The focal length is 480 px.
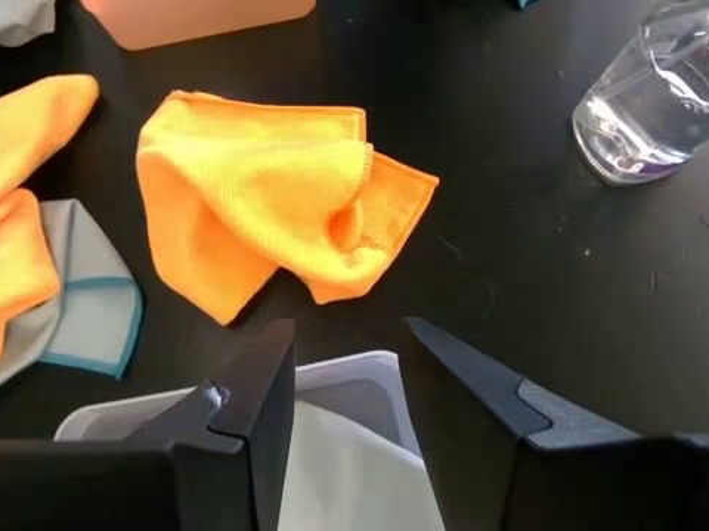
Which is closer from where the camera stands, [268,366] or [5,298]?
[268,366]

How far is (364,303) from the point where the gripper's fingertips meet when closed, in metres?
0.218

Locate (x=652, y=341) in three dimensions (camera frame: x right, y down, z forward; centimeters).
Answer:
(19.3, 5.0, 32.9)

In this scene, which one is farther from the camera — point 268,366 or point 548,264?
point 548,264

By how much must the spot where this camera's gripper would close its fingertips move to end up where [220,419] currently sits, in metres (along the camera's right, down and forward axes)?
(-0.019, 0.002, -0.048)

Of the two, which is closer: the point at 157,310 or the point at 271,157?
the point at 271,157

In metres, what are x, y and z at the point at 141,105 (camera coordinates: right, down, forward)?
(-0.170, -0.128, 0.371)

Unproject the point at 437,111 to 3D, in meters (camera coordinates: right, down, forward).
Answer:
(0.064, -0.119, 0.379)

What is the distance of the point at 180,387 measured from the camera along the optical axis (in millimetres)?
304

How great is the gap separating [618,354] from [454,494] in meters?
0.287

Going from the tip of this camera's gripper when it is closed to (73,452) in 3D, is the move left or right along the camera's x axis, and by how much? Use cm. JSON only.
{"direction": "left", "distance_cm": 2.2}

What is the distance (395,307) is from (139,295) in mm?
173

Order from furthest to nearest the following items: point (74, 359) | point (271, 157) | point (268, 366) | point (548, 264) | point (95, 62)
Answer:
1. point (95, 62)
2. point (548, 264)
3. point (74, 359)
4. point (271, 157)
5. point (268, 366)

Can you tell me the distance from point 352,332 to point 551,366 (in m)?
0.130

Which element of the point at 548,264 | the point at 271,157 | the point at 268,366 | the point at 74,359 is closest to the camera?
the point at 268,366

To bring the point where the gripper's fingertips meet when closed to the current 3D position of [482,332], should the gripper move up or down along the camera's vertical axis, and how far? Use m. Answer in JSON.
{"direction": "down", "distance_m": 0.026}

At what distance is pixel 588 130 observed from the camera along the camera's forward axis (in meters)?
0.358

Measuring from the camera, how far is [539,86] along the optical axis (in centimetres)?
39.0

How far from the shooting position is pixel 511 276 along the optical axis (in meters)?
0.339

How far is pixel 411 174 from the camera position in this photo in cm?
34.2

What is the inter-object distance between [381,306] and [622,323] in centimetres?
15.9

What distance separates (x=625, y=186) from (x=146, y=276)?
13.74 inches

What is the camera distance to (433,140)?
370 millimetres

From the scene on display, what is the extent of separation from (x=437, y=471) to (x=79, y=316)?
299 millimetres

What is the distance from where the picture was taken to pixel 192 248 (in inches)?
10.94

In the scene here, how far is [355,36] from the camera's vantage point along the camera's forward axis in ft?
1.310

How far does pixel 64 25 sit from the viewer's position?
0.393 metres
